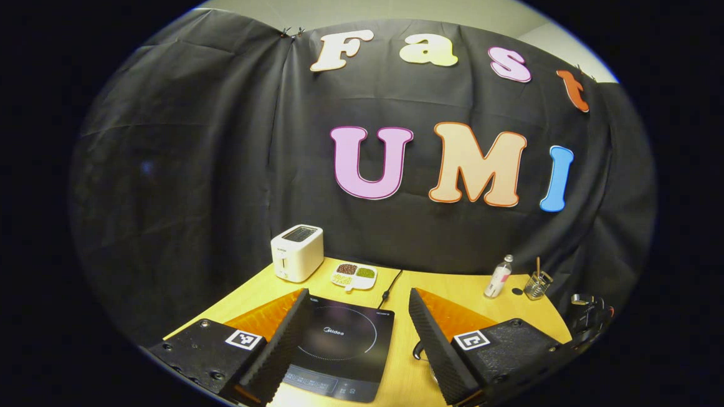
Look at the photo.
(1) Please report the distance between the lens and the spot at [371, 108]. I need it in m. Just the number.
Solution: 0.620
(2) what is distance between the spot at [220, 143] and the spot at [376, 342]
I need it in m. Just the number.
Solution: 0.843
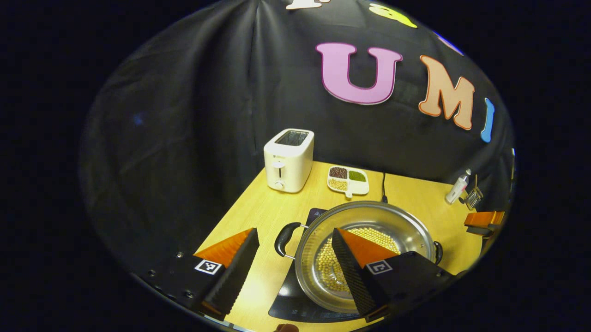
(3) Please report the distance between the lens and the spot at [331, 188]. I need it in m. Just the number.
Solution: 0.400
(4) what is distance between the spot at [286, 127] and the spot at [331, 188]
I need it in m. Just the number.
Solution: 0.317
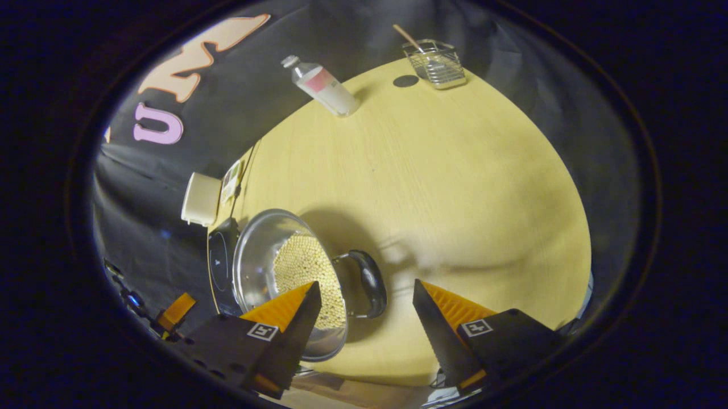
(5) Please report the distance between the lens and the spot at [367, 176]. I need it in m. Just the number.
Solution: 0.254
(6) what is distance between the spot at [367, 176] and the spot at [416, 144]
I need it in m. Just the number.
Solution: 0.085
